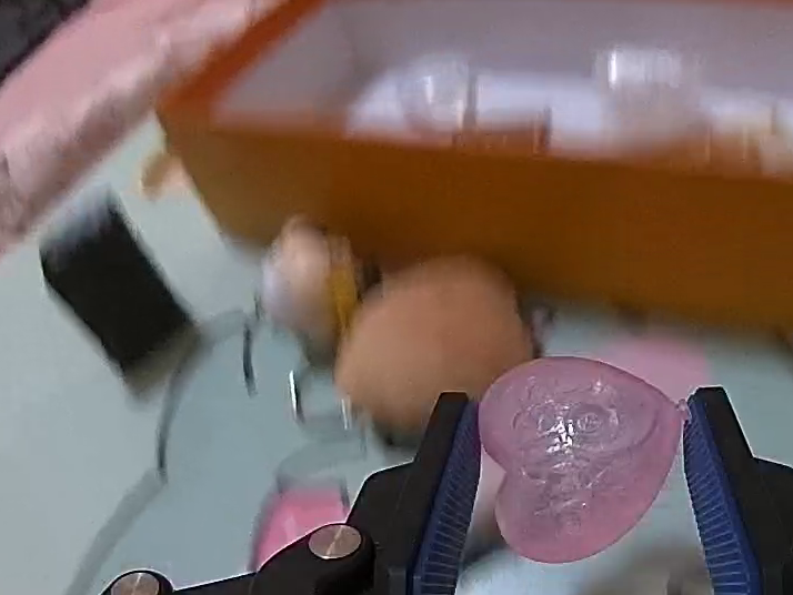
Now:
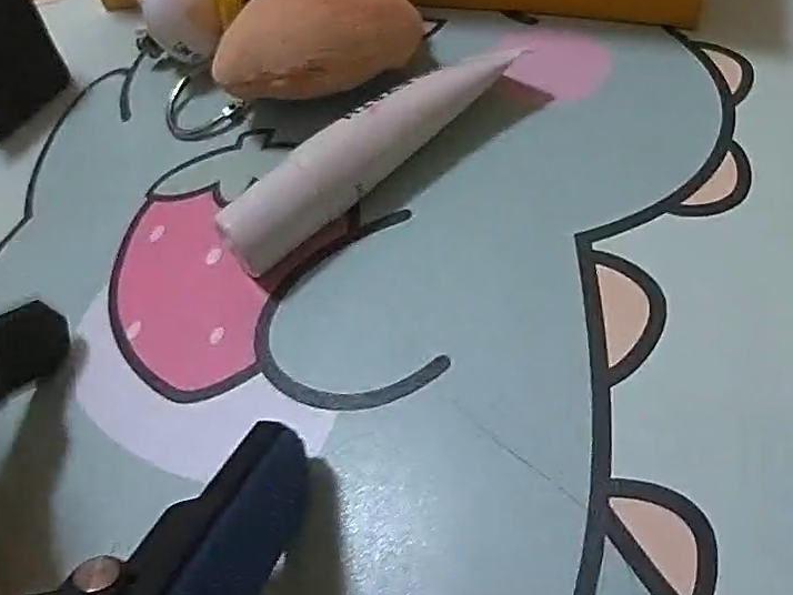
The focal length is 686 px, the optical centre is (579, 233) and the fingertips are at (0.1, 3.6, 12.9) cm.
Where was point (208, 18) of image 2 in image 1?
[326, 317]
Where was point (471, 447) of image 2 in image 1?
out of view
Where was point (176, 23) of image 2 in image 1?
[295, 319]
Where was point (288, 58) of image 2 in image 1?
[407, 395]
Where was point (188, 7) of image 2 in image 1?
[306, 304]
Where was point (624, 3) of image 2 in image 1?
[733, 307]
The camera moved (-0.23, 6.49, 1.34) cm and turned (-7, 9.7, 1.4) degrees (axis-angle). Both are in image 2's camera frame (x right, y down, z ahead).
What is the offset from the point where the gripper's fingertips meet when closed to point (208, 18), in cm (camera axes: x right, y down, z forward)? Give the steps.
Match in image 1: (326, 317)
Lens distortion: too large to triangulate
Depth by eye ≈ 17.1 cm
Right of the camera ≈ -10.8 cm
Down from the camera ≈ -6.3 cm
Offset = (right, down, depth) − fingertips = (-10.8, -6.3, 17.1) − (0.1, 3.6, 12.9) = (-10.9, -9.9, 4.2) cm
Between the fingers? no
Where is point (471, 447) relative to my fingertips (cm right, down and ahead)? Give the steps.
Match in image 1: out of view, so can't triangulate
Depth by eye ≈ 11.7 cm
Right of the camera ≈ -1.9 cm
Down from the camera ≈ 3.8 cm
Offset = (right, down, depth) − fingertips = (-1.9, 3.8, 11.7) − (0.1, 3.6, 12.9) = (-2.0, 0.2, -1.2) cm
Between the fingers? maybe
